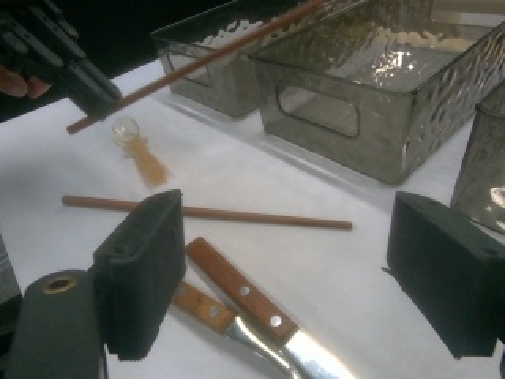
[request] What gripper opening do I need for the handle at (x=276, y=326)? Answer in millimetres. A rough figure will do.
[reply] Approximately 14 mm.
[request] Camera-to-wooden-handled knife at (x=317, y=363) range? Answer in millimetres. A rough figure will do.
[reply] Approximately 163 mm.
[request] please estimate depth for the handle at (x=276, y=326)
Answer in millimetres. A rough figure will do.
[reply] Approximately 174 mm.
